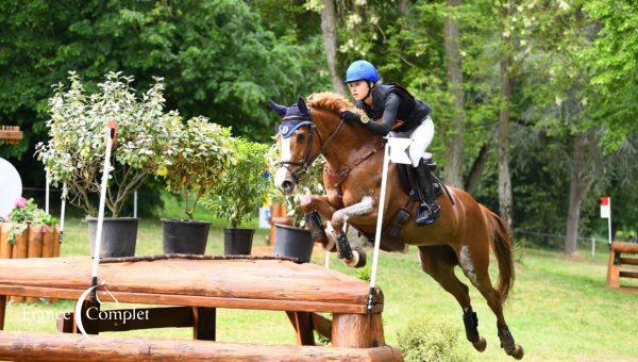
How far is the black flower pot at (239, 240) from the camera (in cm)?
1568.0
